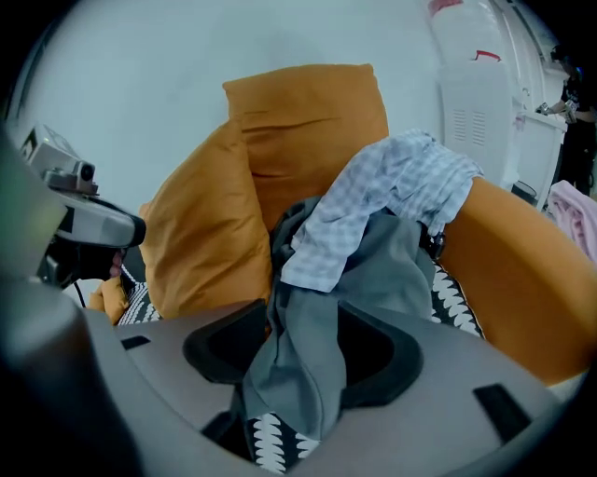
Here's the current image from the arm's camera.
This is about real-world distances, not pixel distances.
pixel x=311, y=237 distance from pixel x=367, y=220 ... 9.0 cm.
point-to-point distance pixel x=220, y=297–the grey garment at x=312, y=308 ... 12.9 cm.
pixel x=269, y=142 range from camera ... 24.3 cm.
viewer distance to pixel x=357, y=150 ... 23.1 cm.
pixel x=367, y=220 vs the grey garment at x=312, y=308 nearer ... The grey garment at x=312, y=308.
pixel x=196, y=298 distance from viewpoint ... 17.0 cm.
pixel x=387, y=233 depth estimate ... 17.0 cm.
